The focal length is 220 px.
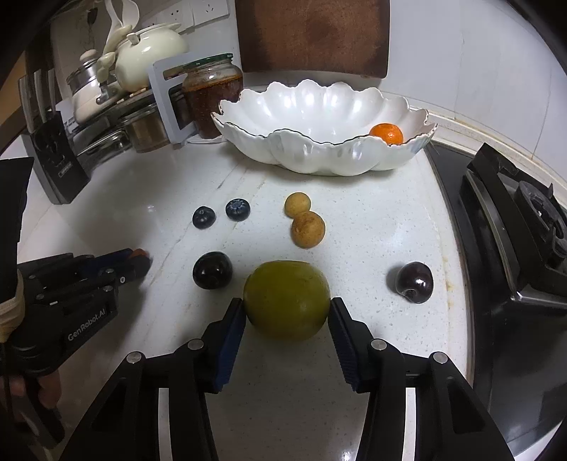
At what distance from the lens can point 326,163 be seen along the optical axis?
0.181m

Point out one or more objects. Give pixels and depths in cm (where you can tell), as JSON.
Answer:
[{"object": "white scalloped bowl", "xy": [318, 155], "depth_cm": 17.0}, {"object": "knife block", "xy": [57, 167]}, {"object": "large green fruit", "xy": [286, 298], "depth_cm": 9.9}, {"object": "black gas stove", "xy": [514, 231]}, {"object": "wooden board", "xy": [312, 36]}]

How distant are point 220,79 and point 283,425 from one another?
396mm

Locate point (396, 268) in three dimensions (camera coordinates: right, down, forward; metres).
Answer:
(0.085, 0.019, 0.153)

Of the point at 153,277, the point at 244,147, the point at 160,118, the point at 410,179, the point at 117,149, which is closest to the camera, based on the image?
the point at 153,277

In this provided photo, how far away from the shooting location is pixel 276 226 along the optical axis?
18.9 centimetres

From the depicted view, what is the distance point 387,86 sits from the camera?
29.4 cm

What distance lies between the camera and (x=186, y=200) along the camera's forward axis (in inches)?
8.93

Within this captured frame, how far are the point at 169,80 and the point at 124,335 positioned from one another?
0.362m

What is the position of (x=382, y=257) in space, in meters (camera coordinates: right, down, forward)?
(0.075, 0.011, 0.160)

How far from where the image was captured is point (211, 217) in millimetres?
191

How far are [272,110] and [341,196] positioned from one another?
0.730 ft

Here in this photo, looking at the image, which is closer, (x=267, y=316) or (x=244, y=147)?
(x=267, y=316)

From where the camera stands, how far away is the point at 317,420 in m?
0.094

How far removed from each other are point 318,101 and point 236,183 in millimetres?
239

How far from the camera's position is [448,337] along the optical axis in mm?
112

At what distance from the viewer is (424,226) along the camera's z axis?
6.96 inches

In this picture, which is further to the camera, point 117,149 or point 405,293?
point 117,149
